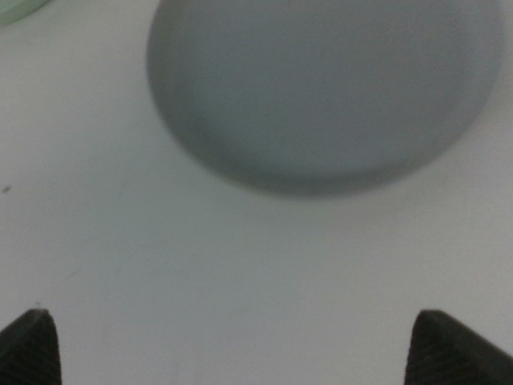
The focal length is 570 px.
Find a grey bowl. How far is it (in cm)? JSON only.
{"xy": [324, 76], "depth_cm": 31.4}
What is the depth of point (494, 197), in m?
0.27
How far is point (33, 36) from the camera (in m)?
0.37
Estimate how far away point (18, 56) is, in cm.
37.2
